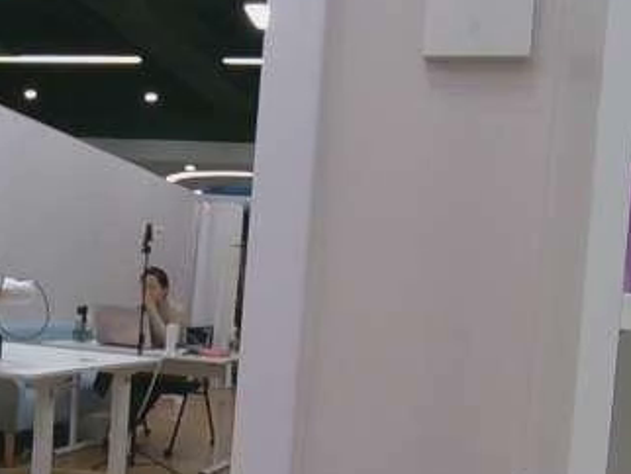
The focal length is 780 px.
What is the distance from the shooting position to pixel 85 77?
20.683 feet

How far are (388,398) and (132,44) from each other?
247.30 inches

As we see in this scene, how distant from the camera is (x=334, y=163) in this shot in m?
0.66

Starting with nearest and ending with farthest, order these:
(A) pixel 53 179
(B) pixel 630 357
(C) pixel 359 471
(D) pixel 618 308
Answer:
(D) pixel 618 308, (B) pixel 630 357, (C) pixel 359 471, (A) pixel 53 179

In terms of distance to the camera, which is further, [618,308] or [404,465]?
[404,465]

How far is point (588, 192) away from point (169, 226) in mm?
5821

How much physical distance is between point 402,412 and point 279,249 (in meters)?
0.17

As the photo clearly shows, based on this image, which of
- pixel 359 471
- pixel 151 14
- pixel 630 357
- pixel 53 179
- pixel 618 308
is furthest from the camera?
pixel 151 14

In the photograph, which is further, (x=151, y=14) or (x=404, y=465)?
(x=151, y=14)

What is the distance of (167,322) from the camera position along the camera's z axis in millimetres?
4092

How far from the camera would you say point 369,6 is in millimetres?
662

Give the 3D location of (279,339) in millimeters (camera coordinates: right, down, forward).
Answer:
(-31, 86, 637)

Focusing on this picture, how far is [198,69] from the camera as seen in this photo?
6.35 metres

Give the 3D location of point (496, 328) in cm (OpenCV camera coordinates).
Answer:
(14.4, 7.4, 61.5)

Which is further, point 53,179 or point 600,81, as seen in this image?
point 53,179

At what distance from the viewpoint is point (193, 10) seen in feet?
21.84

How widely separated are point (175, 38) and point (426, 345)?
6.17 m

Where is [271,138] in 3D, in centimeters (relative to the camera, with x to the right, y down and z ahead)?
(-3.8, -8.2, 66.1)

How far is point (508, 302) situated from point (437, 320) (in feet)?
0.19

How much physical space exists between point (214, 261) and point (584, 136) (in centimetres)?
528.5

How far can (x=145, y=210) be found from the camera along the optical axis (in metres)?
6.11

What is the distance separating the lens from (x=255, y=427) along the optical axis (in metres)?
0.64

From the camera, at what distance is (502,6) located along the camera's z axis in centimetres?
63.4
